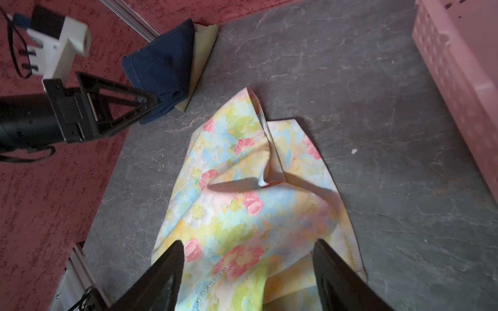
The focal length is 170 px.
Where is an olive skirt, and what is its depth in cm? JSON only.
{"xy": [206, 35], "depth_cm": 45.8}
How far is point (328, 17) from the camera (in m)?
0.316
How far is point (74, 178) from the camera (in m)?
0.551
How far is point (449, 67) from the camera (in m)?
0.176
